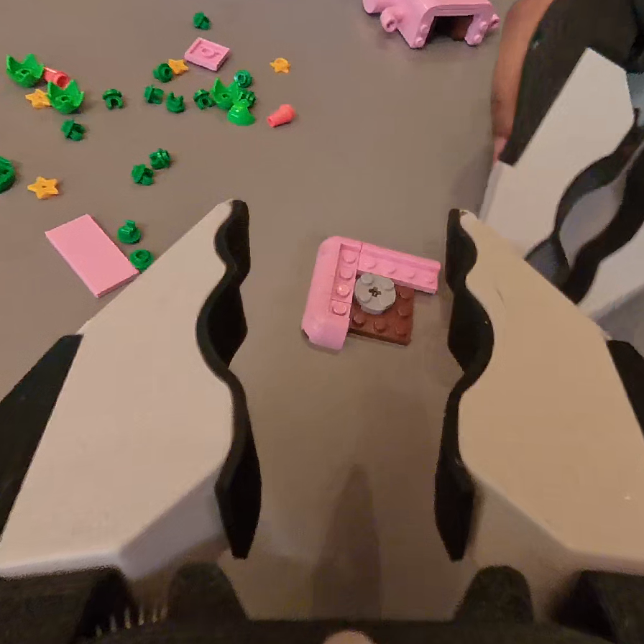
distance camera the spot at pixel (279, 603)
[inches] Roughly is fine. 6 in
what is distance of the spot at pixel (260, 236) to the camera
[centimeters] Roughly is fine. 23 cm
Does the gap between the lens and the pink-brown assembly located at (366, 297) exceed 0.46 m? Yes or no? no
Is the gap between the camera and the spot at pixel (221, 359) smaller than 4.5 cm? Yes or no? no
